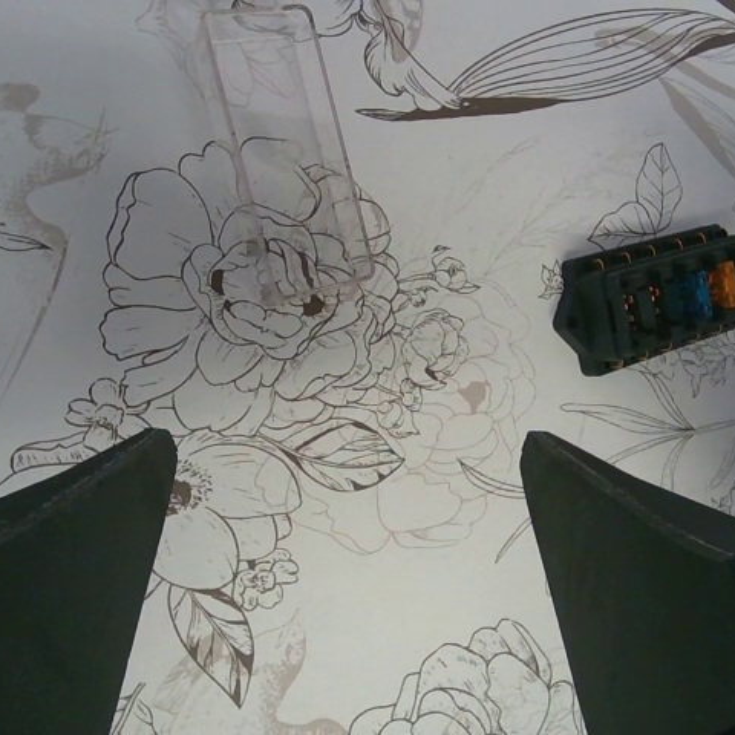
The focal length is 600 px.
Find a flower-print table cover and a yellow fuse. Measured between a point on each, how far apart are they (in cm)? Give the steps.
Flower-print table cover: pixel (349, 582), depth ≈ 22.9 cm
Yellow fuse: pixel (725, 297), depth ≈ 25.2 cm
Offset across the image ≈ 19.4 cm
Depth offset = 25.2 - 22.9 = 2.3 cm
Distance = √(offset across the image² + depth offset²) = √(19.4² + 2.3²) = 19.5 cm
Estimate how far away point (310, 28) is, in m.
0.22
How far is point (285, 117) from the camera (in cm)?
21.6
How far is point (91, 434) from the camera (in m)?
0.19
